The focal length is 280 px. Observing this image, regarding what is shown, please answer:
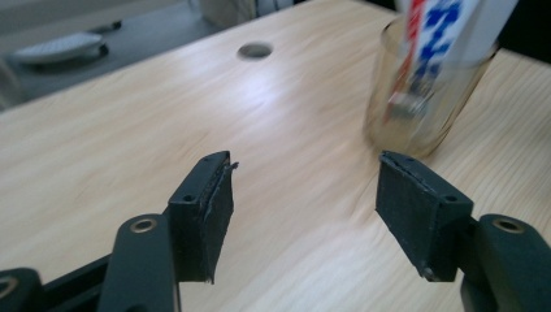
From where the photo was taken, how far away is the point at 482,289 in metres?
0.06

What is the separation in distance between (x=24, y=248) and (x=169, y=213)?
8.86 inches

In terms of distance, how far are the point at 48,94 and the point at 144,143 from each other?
148.7 centimetres

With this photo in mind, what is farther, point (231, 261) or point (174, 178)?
point (174, 178)

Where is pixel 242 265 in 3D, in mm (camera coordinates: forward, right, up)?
(198, -24, -77)

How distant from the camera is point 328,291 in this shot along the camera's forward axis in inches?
7.28

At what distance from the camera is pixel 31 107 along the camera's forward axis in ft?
1.09

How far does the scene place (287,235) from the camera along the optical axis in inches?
8.36

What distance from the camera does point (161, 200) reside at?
0.24m

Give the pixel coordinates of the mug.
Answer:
(422, 98)

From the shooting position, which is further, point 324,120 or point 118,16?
point 118,16

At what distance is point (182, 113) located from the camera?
312 millimetres

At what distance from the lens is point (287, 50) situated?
39.8 cm

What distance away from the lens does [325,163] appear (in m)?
0.26

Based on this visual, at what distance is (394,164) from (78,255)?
230 mm

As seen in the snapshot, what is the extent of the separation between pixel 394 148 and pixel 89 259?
255mm

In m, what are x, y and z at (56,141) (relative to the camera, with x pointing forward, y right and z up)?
(0.291, -0.229, 0.016)

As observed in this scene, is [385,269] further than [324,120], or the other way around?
[324,120]
